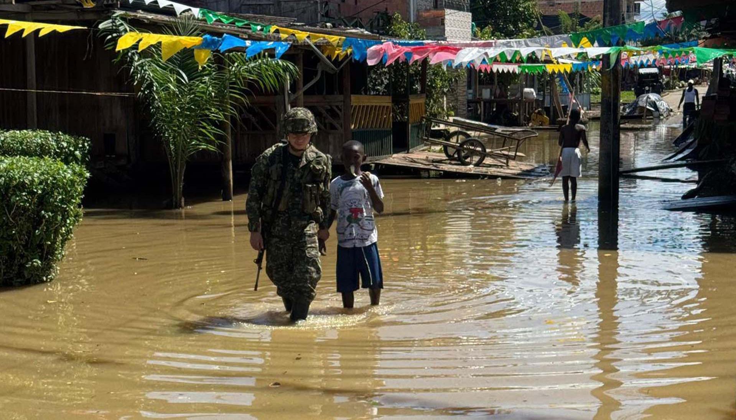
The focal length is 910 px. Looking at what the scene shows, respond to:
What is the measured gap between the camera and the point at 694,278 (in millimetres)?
8773

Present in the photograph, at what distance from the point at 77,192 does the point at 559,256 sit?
5.18 metres

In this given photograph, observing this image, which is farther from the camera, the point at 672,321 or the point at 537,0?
the point at 537,0

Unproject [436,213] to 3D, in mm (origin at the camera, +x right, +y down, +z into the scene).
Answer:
(1057, 50, 14078)

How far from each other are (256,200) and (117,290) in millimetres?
2259

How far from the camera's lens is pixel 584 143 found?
14867 mm

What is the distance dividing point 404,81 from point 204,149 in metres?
6.58

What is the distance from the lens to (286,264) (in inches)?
275

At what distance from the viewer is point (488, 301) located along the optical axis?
7.89 metres

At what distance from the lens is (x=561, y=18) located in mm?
46344

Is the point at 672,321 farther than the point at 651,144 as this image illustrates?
No

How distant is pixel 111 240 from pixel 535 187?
866 cm

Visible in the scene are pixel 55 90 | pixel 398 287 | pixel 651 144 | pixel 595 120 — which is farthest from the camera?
pixel 595 120

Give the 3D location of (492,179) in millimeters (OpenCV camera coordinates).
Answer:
(2541, -629, 18641)

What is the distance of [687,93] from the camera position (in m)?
30.2

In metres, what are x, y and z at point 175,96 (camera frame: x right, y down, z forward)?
(-2.87, -1.69, 13.59)

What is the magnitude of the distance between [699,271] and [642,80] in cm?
5049

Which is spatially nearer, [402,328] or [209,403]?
[209,403]

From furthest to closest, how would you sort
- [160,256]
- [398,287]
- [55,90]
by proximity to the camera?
[55,90] → [160,256] → [398,287]

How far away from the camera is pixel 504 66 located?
75.6ft

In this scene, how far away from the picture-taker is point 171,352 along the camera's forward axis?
6.26m

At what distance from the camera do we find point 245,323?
7.18m

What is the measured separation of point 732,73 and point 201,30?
23.8 metres
